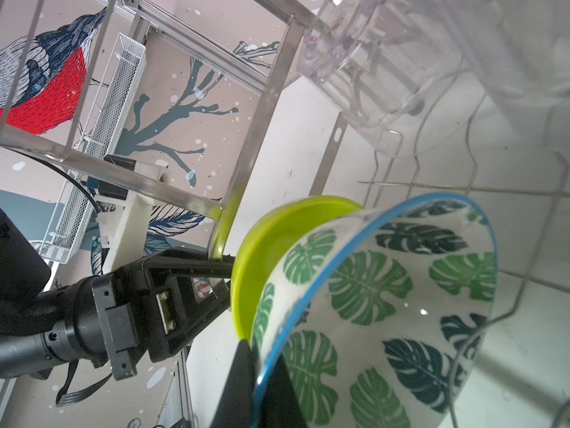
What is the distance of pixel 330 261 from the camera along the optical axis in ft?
0.238

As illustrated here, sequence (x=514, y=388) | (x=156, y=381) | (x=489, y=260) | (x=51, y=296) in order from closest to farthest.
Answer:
(x=489, y=260)
(x=514, y=388)
(x=51, y=296)
(x=156, y=381)

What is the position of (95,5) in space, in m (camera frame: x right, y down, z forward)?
(-0.429, -0.441, 0.511)

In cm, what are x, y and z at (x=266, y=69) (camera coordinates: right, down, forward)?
(-5.0, -35.3, 64.3)

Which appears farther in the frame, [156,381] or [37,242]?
[156,381]

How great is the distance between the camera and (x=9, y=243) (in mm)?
154

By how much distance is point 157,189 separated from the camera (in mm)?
173

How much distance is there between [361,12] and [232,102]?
60.5 cm

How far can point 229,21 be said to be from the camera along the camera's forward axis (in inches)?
20.54

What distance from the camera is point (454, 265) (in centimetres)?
13.2

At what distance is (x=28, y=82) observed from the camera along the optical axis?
18.83 inches

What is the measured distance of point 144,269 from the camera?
16.7 centimetres

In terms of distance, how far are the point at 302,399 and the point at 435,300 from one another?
0.272 ft

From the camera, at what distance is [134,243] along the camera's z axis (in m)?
0.197

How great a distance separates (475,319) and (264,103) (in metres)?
0.183

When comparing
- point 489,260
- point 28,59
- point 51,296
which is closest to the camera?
point 489,260

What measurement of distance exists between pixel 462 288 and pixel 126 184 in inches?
8.18

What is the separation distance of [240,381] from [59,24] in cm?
77.0

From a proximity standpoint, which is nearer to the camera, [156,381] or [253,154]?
[253,154]

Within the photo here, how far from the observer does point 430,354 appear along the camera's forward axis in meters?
0.140

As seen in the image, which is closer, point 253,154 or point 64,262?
point 253,154

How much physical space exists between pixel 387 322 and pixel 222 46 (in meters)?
0.677

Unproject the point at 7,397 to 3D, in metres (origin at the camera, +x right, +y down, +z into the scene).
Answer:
(-0.634, 0.391, 0.511)
